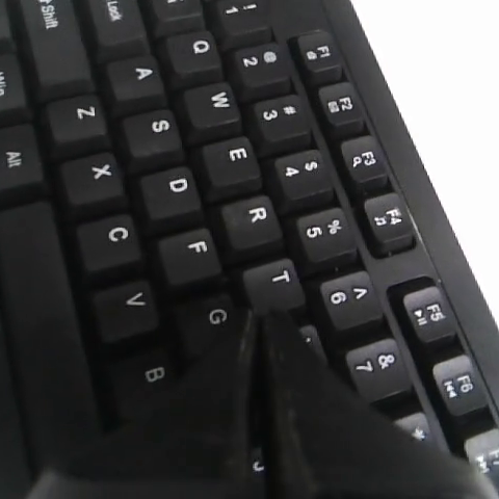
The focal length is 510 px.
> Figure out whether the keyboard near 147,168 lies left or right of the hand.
Left.
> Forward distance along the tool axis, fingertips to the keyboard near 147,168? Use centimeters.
Approx. 3.9 centimeters.
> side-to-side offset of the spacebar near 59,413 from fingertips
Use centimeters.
4.7 centimeters left.
